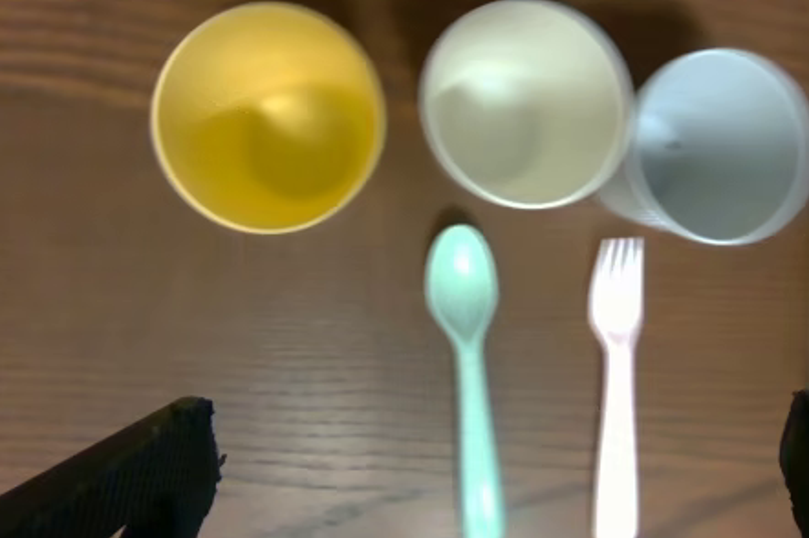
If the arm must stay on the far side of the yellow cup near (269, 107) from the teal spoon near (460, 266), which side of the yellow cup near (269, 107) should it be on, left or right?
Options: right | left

left

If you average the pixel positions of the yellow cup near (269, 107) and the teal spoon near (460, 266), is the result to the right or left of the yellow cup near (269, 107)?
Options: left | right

right

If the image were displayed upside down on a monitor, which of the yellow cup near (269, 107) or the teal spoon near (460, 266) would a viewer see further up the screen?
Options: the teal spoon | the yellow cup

the teal spoon

